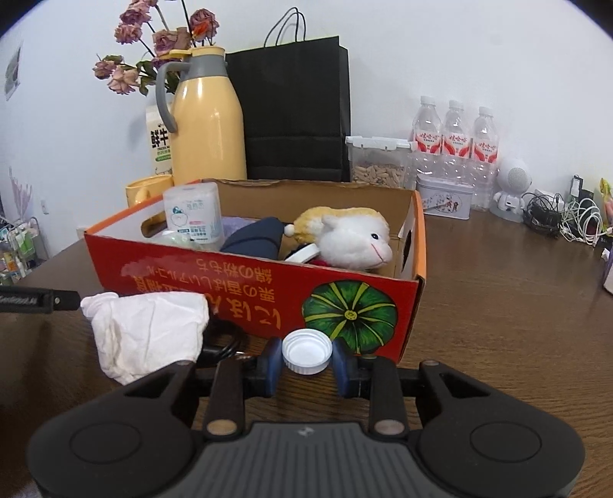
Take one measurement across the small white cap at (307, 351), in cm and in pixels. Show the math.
Actual size ≈ 2.1 cm
Opposite edges: (307, 328), (307, 375)
Size in the image = 375 − 328 = 47 px
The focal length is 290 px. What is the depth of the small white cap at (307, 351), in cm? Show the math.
Distance = focal length × actual size ÷ size in the image = 290 × 2.1 ÷ 47 = 13.0 cm
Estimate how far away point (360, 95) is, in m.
0.520
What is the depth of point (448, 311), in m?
0.236
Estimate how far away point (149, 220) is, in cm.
33.0
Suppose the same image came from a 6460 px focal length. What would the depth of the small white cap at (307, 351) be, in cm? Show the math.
Distance = focal length × actual size ÷ size in the image = 6460 × 2.1 ÷ 47 = 288.6 cm
